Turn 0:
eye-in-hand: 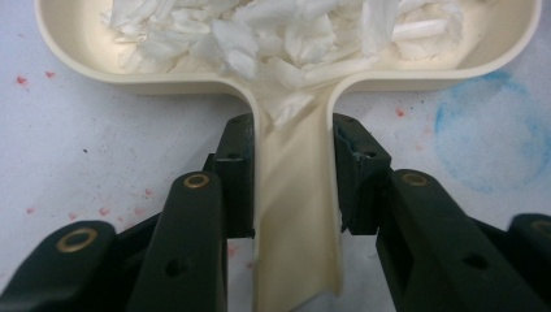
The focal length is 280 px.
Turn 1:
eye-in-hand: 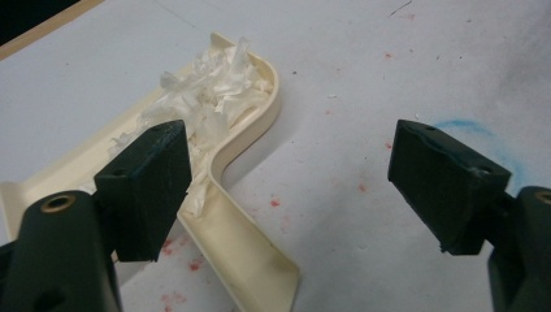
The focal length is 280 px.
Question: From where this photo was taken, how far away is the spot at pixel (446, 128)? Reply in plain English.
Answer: 151 millimeters.

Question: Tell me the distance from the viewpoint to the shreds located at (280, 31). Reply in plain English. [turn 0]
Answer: I'd say 85 millimeters.

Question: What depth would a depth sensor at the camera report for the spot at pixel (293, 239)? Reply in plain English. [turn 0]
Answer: About 94 millimeters from the camera.

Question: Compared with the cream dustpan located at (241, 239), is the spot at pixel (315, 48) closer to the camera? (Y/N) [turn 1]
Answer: N.

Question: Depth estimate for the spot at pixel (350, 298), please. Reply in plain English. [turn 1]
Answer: The depth is 119 millimeters.

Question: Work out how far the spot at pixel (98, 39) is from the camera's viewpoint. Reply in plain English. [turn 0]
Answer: The spot at pixel (98, 39) sits about 105 millimeters away.

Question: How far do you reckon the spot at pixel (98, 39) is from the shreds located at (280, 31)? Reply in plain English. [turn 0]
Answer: Close to 71 millimeters.

